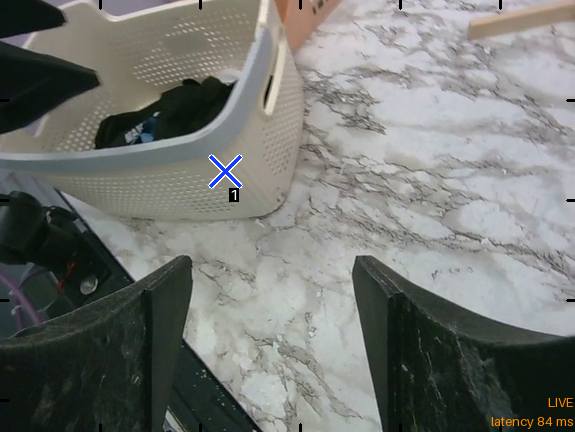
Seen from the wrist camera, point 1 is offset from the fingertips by 56 mm left.
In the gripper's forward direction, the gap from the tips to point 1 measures 188 mm.
